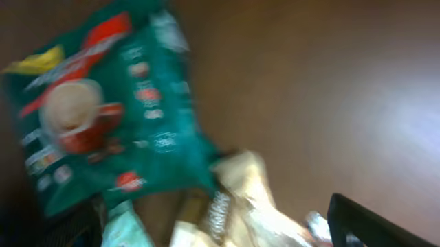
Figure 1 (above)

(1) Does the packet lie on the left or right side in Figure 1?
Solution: left
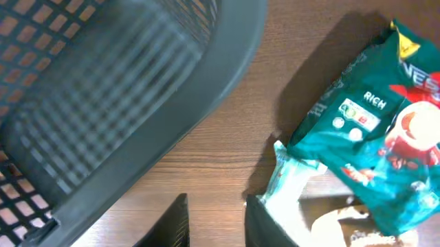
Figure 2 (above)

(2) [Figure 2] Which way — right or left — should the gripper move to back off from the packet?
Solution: left
